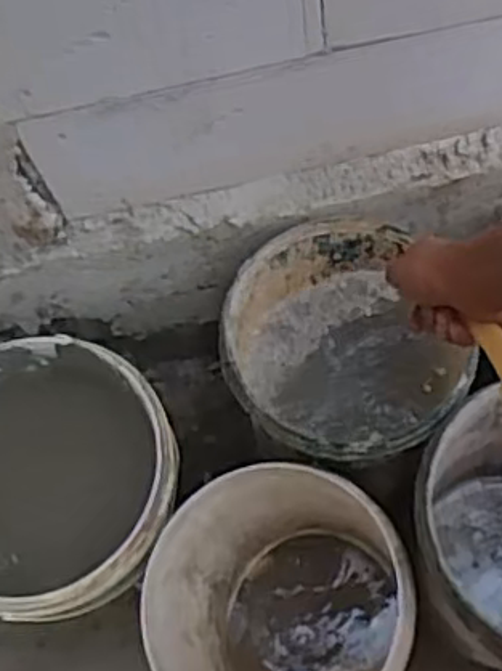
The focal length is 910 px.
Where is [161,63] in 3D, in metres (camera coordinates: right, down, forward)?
(-0.091, -0.277, 0.909)

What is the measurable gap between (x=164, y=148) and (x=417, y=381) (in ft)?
1.50

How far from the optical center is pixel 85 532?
3.453 feet

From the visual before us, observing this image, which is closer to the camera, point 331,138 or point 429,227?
point 331,138

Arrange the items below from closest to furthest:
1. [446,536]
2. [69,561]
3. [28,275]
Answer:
1. [69,561]
2. [28,275]
3. [446,536]

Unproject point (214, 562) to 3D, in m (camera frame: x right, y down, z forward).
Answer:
(-0.045, 0.291, 1.242)

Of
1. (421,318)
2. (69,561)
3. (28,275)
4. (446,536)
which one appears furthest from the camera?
(446,536)

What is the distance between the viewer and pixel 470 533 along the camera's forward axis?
1315 millimetres

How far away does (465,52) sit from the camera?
3.154 ft

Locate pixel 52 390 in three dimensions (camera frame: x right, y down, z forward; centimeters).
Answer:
(-23.8, 6.3, 113.9)

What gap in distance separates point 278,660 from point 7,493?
457mm

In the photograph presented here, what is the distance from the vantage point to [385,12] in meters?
0.89

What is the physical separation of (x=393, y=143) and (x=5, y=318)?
1.856 ft

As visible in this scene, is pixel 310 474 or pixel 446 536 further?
pixel 446 536

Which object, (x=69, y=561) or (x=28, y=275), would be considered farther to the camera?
(x=28, y=275)

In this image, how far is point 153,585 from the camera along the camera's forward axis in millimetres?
1149

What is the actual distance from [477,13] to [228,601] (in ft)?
2.79

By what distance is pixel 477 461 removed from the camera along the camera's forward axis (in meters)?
1.19

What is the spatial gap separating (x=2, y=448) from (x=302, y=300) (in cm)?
44.0

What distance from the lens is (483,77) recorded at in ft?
3.29

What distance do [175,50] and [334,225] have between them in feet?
1.12

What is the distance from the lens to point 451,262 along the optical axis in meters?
0.62

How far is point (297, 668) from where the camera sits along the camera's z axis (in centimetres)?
129.8
